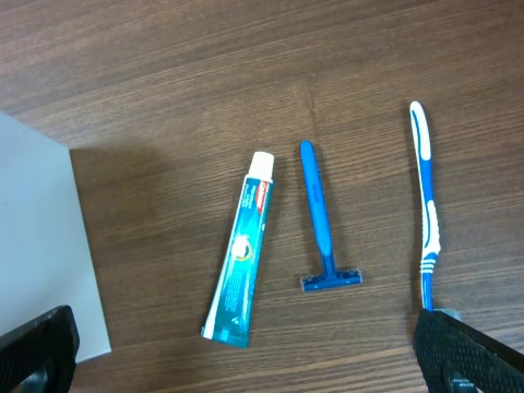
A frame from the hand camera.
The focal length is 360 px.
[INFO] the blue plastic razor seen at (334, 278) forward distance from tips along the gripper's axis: 0.13 m
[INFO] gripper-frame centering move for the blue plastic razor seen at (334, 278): right 0.06 m; down 0.08 m
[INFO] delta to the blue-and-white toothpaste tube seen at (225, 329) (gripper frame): left 0.02 m; down 0.12 m; forward 0.12 m
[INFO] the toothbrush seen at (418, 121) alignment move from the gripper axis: right 0.12 m; up 0.01 m
